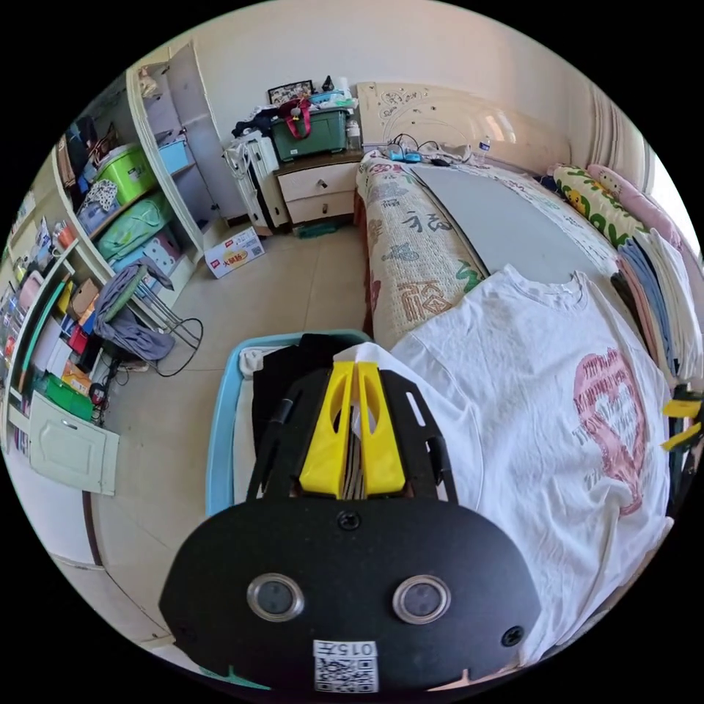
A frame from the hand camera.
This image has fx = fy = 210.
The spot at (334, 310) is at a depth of 98.5 centimeters.
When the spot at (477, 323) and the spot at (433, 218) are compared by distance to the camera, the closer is the spot at (477, 323).
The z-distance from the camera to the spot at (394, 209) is 51.2 centimeters.
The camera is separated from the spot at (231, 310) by 107.6 centimeters.
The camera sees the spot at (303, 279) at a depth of 112.1 centimeters.
